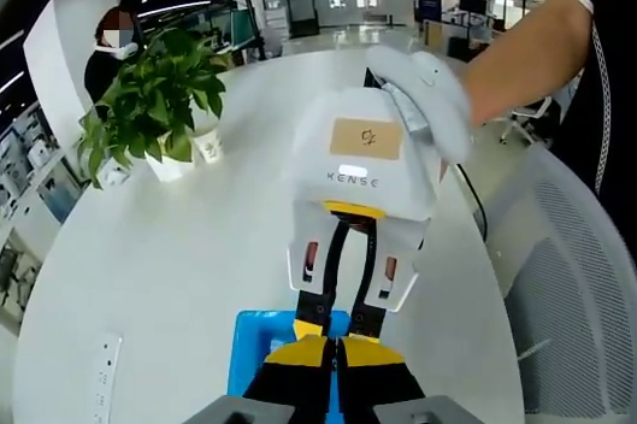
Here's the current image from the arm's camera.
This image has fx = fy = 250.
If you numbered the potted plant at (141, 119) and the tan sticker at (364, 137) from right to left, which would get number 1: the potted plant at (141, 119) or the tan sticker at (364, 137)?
The tan sticker.
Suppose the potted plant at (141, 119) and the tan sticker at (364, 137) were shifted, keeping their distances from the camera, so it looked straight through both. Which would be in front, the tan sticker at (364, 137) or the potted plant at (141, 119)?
The tan sticker.
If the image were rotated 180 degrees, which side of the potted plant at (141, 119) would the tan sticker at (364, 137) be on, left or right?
Left.
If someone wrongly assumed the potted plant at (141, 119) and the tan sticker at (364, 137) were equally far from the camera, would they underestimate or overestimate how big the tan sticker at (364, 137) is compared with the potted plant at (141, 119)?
Overestimate.
